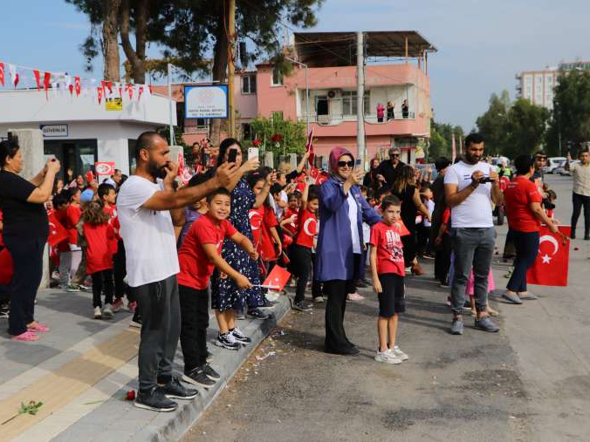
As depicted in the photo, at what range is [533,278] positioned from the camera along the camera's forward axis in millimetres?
9377

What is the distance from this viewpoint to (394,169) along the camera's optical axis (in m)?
12.7

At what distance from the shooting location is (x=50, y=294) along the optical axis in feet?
31.8

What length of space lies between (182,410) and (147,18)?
22.6 metres

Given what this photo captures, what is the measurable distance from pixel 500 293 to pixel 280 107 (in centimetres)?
4480

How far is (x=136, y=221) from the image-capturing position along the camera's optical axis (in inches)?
177

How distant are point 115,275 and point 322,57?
163 ft

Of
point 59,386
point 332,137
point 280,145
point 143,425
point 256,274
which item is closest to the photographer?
point 143,425

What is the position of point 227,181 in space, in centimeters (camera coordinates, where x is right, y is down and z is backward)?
(-38, -22, -393)

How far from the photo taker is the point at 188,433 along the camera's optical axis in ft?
15.8

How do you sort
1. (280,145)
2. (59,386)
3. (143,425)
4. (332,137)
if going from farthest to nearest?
(332,137)
(280,145)
(59,386)
(143,425)

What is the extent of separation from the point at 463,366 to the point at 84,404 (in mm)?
3383

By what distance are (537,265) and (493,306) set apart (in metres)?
0.94

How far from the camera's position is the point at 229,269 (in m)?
5.48

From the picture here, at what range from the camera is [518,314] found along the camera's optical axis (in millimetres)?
8567

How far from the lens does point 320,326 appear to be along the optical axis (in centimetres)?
815

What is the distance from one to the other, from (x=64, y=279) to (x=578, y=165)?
11535 millimetres

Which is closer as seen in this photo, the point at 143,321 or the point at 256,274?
the point at 143,321

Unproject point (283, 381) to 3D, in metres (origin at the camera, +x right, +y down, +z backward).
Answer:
(-0.10, 1.39, -6.00)

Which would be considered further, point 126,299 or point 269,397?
point 126,299

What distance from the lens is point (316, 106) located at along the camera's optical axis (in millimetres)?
55120

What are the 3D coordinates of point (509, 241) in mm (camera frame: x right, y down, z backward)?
(3968, 388, -12879)

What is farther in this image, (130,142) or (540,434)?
(130,142)
